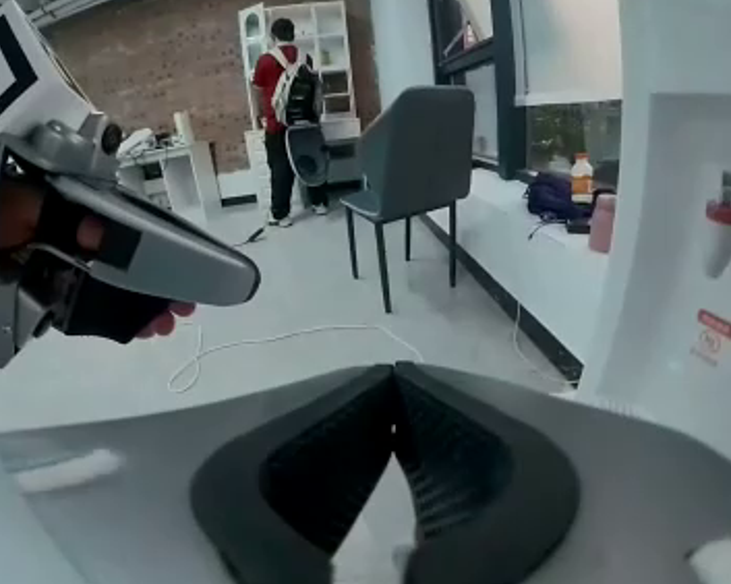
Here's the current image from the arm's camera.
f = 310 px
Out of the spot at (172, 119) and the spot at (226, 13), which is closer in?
The spot at (226, 13)

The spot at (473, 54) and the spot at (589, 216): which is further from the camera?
The spot at (473, 54)

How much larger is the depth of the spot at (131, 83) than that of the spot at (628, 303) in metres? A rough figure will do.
2.2 meters

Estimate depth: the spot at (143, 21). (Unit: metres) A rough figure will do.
2.1 meters

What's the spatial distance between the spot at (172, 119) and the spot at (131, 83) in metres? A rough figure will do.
0.6 meters

